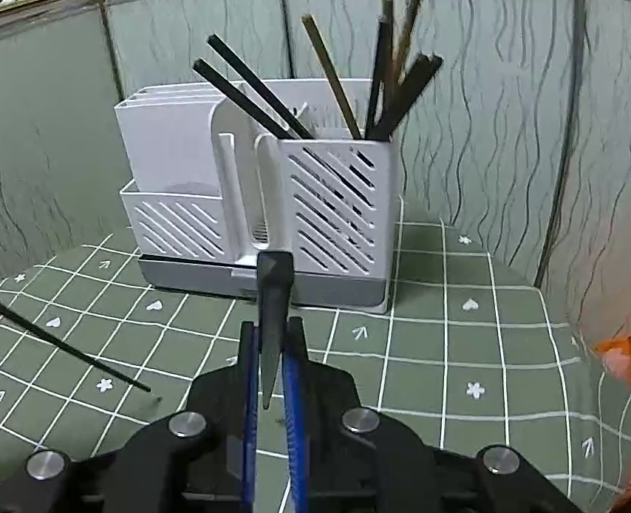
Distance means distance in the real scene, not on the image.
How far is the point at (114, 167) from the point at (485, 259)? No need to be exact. roughly 86 cm
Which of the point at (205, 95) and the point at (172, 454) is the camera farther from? the point at (205, 95)
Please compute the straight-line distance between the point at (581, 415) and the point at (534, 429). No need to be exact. roughly 4 cm
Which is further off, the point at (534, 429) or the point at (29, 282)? the point at (29, 282)
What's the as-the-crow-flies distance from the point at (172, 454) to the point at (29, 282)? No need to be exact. roughly 48 cm
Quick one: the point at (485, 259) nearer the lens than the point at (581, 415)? no
